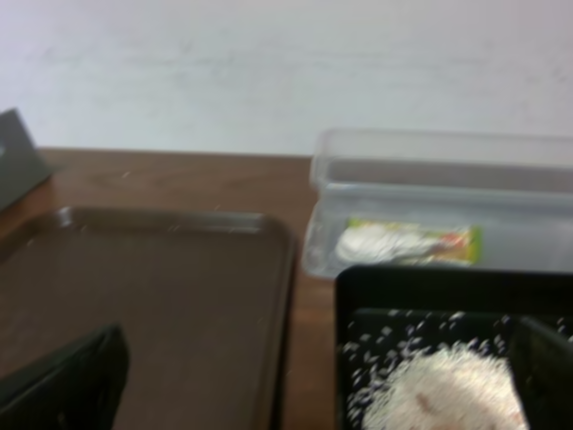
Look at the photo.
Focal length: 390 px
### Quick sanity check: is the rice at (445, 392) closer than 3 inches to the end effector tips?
No

